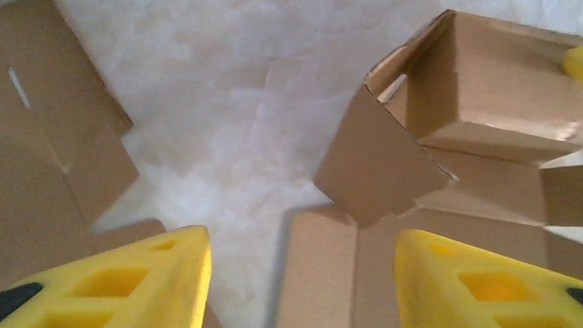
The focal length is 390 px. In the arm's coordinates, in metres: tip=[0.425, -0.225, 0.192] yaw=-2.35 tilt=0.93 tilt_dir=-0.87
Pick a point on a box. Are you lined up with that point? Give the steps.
Box: at (492, 199)
Going straight down, the gripper lands at: (269, 280)
Error right in the image ≈ 0.166 m
Error up in the image ≈ 0.057 m
Image right, in the arm's axes = (cos(yaw), sin(yaw)) = (cos(-2.35), sin(-2.35)) = (-0.703, -0.711)
Image up, in the arm's axes = (-sin(yaw), cos(yaw)) = (0.711, -0.703)
Move = error right × image right + error up × image up = 0.166 × (-0.703, -0.711) + 0.057 × (0.711, -0.703) = (-0.076, -0.158) m
Goal = tip + move = (0.425, -0.225) + (-0.076, -0.158) = (0.349, -0.383) m
Distance to move = √((-0.076)² + (-0.158)²) = 0.175 m
Lined up (within 0.02 m)? 0.175 ≥ 0.02, so no
